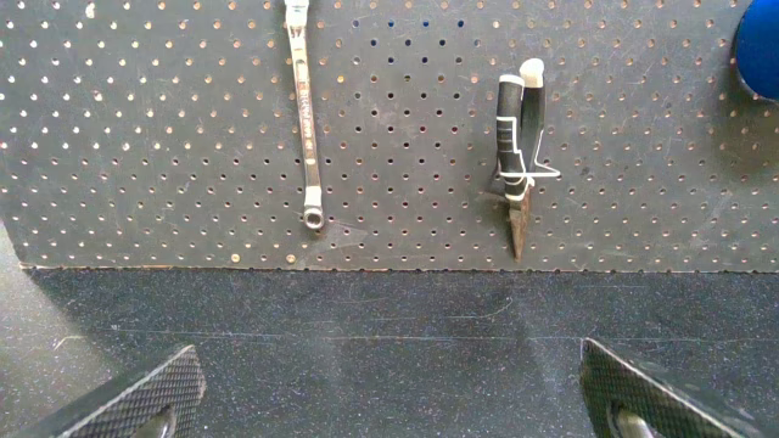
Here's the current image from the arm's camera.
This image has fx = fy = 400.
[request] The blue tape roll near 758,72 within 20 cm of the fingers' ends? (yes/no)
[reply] no
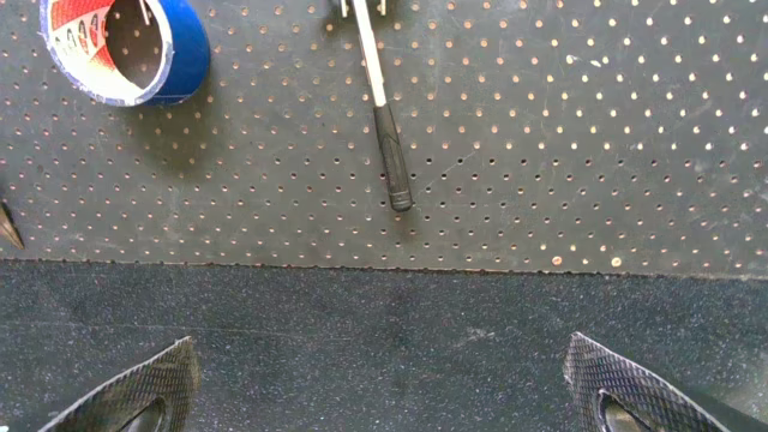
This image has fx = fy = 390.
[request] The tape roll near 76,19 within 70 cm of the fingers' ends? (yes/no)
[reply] yes
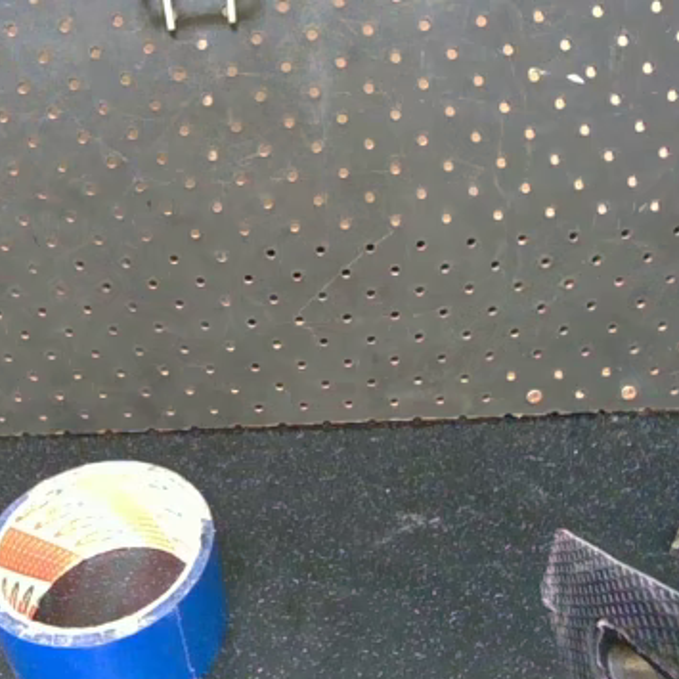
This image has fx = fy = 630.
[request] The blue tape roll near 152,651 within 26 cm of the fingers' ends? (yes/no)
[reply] yes
